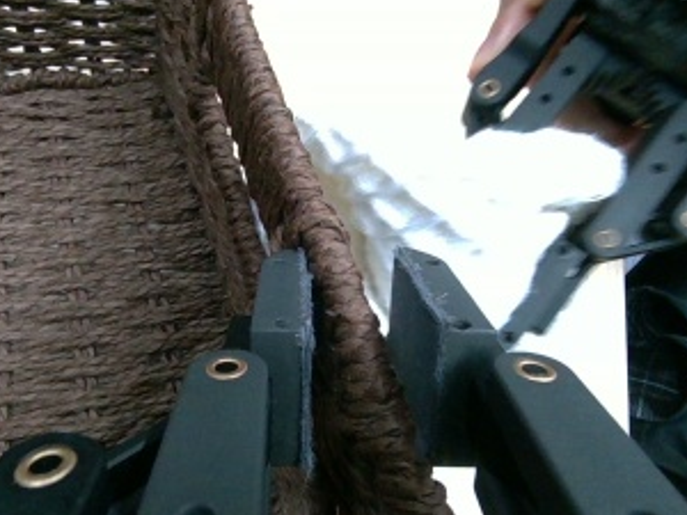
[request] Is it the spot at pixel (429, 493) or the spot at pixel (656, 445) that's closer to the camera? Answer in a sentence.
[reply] The spot at pixel (429, 493) sits closer.
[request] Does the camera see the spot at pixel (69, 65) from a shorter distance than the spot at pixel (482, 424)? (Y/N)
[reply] N
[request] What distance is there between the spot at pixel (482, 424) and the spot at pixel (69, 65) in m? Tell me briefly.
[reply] About 0.25 m, straight-line.
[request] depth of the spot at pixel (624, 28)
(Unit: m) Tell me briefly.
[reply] About 0.14 m from the camera.
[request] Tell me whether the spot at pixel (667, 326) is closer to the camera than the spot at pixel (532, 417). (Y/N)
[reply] N
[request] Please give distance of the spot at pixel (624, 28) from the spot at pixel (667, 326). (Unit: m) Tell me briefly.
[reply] 0.26 m or so.
